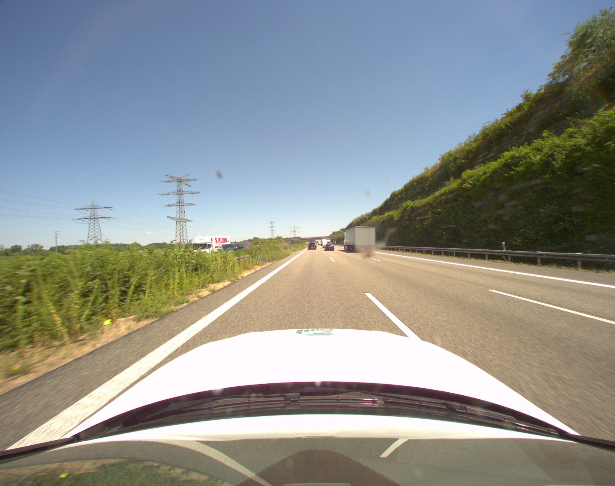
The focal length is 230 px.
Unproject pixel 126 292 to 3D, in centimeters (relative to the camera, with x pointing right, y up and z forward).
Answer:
(-406, -111, 503)

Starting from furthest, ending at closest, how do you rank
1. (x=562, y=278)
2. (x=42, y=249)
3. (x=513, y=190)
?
1. (x=513, y=190)
2. (x=562, y=278)
3. (x=42, y=249)

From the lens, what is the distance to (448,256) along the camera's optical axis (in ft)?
70.1

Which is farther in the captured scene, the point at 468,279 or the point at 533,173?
the point at 533,173

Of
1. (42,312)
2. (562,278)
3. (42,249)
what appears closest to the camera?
(42,312)

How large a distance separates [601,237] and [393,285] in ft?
45.7

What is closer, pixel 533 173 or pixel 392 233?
pixel 533 173

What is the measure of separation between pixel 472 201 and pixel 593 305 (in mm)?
22070

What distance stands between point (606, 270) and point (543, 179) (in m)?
9.39

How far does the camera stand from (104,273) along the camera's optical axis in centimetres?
475

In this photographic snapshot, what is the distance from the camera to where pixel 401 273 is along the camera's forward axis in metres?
10.9

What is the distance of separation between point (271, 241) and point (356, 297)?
16.9 meters

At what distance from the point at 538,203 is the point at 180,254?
23106mm

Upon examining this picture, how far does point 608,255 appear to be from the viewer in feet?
32.5

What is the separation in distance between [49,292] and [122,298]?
1035mm

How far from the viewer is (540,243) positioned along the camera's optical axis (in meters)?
16.1

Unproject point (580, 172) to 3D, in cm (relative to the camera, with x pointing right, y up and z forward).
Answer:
(1688, 431, 1447)

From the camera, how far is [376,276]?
10.2m

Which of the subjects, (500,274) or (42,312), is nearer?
(42,312)

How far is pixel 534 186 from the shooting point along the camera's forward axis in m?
18.1

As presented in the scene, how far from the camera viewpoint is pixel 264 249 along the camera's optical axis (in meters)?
21.8

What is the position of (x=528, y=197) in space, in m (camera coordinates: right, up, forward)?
(16.24, 3.25, 17.22)

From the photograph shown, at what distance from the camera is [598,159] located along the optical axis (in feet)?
41.9
